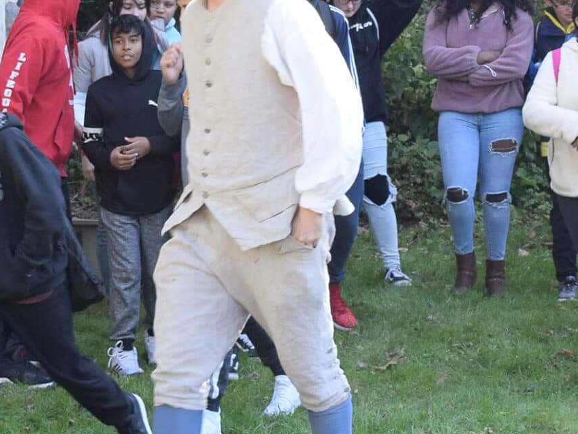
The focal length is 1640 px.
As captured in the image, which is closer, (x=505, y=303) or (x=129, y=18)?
(x=129, y=18)

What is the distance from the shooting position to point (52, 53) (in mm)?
7429

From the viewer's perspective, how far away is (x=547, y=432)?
6.70 metres

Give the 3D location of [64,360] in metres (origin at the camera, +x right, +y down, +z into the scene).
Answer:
(-0.82, 0.52, 5.94)

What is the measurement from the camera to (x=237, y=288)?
5108 mm

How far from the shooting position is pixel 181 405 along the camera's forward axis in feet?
16.5

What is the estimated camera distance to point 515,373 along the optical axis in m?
7.81

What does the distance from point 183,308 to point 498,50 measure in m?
4.36

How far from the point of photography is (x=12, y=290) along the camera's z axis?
5770 mm

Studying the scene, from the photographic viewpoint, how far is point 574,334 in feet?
27.8

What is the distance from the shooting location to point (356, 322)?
8.65 metres

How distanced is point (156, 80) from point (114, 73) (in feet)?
0.72

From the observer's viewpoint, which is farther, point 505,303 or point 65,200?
point 505,303

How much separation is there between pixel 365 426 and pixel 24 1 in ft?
8.81

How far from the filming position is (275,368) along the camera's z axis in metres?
7.08

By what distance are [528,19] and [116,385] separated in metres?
4.02

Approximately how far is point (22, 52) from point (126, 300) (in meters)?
1.29

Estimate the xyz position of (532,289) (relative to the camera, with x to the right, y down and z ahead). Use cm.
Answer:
(137, 41, 944)

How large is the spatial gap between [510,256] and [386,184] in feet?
5.49

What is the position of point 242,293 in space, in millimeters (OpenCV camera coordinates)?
(-147, 237, 5110)

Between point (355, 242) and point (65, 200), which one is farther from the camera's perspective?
point (355, 242)
